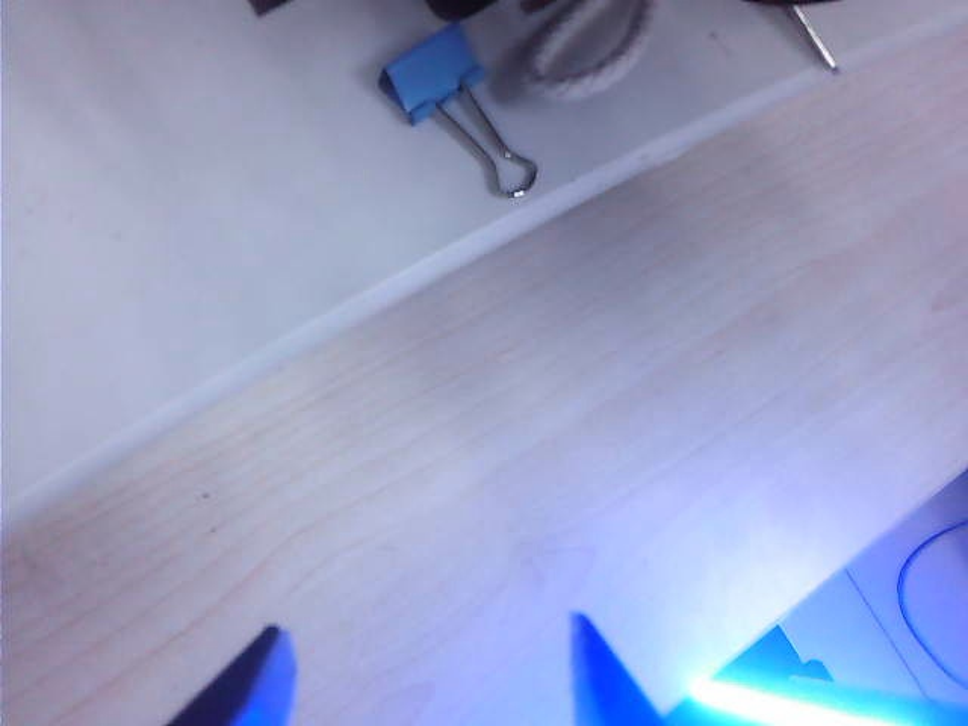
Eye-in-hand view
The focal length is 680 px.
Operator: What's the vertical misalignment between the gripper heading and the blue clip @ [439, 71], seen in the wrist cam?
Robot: Up: 0.058 m.
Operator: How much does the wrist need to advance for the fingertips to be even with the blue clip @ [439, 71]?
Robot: 0.137 m.
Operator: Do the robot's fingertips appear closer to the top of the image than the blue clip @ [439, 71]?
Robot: No.
